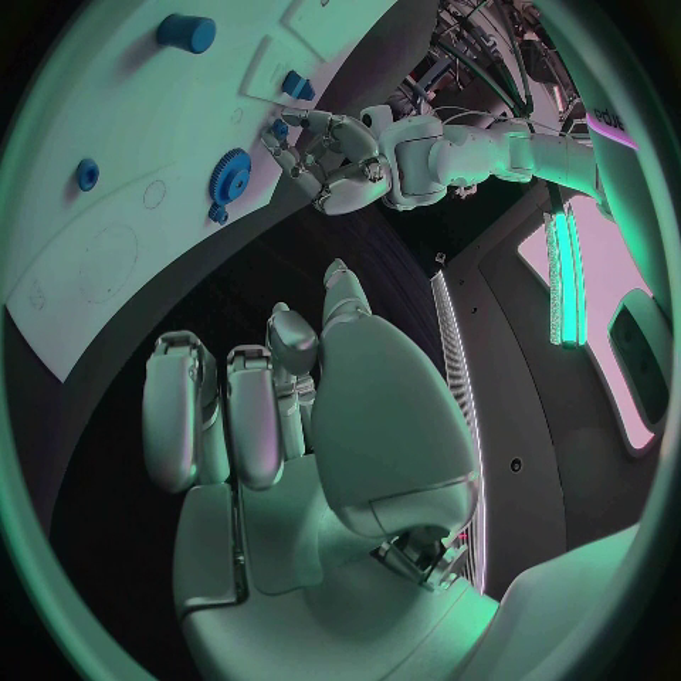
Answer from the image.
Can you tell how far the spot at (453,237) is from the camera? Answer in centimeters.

234.6 centimeters

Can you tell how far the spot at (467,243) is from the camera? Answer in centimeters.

234.2 centimeters

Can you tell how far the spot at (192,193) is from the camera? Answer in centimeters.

14.8 centimeters

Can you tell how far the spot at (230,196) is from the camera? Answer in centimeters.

18.6 centimeters

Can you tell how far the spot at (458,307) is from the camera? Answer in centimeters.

221.5 centimeters

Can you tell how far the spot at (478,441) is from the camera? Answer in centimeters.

131.7 centimeters

